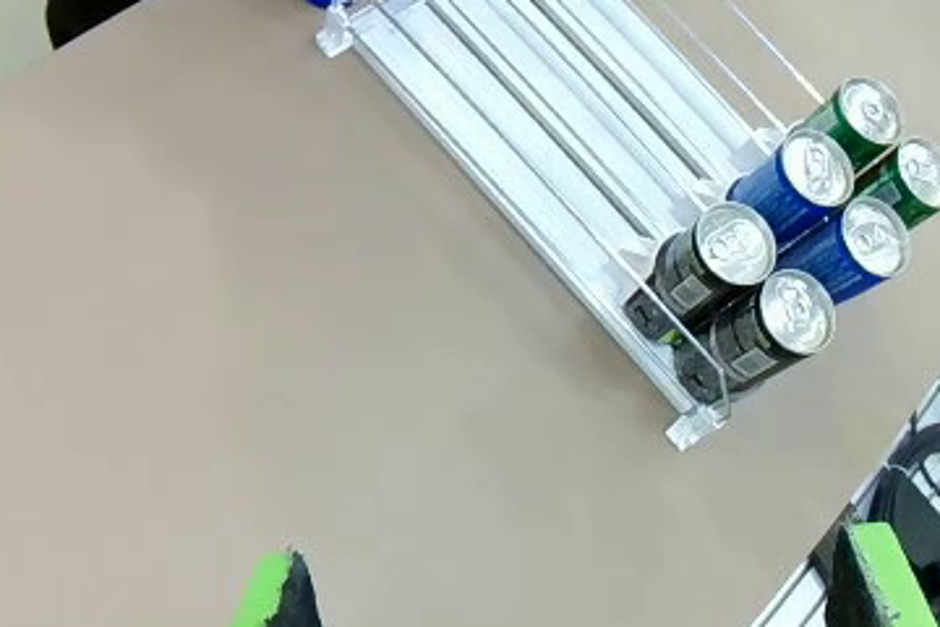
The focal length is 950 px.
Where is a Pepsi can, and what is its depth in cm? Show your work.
Position in the image: (860, 246)
Endpoints: (825, 223), (873, 285)
Apparent size = sqrt((873 - 825)**2 + (285 - 223)**2) = 78 px
True size ~ 4.8 cm
Depth = focal length * true size / apparent size = 950 * 4.8 / 78 = 58.5 cm
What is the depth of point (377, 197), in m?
0.616
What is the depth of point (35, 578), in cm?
47.6
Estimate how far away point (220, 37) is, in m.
0.623
